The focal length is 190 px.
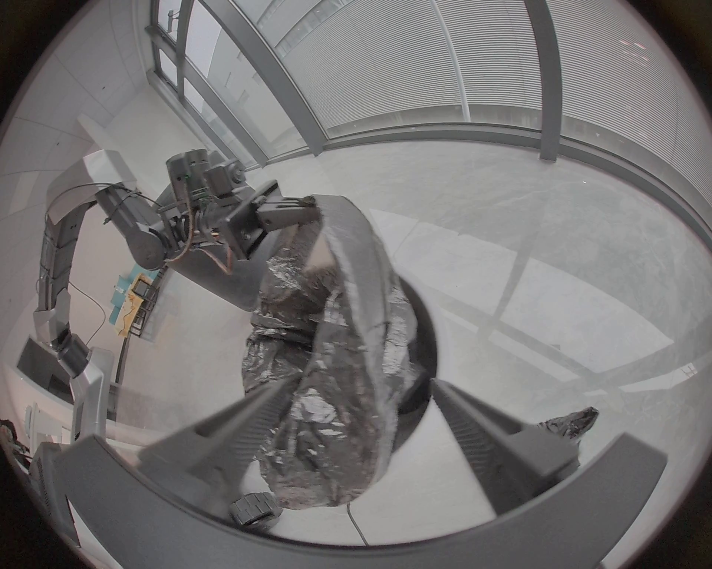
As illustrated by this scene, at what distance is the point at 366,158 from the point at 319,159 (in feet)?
1.694

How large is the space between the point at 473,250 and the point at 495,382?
0.292 meters

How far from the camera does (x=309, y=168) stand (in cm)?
122.7

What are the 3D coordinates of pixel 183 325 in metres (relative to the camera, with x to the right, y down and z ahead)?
(-1.113, 0.260, 0.969)

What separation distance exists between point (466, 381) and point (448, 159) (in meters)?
0.761

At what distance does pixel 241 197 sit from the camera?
177mm

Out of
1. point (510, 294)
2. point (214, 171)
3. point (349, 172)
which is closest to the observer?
point (214, 171)

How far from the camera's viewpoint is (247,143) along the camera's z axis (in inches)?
74.68

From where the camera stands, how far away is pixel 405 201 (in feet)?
1.962

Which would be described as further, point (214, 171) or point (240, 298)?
point (240, 298)

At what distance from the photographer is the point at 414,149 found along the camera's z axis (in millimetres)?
769

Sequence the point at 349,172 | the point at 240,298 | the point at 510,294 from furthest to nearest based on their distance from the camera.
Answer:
the point at 349,172 > the point at 240,298 > the point at 510,294

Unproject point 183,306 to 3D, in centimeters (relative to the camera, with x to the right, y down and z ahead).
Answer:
(-125.5, 15.7, 111.1)

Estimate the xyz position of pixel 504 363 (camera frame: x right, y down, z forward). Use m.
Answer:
(0.266, 0.139, 0.275)

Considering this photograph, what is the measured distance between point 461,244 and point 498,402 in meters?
0.351

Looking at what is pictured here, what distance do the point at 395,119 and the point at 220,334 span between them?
137.5 centimetres

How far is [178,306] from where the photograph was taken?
3.887 ft

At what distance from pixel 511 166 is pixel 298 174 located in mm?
1309

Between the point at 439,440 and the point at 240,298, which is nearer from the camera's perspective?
the point at 439,440

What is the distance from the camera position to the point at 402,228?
0.543m

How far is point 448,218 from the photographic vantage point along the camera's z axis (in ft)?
1.603

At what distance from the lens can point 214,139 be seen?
2.236 m

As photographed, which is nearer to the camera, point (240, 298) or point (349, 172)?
point (240, 298)
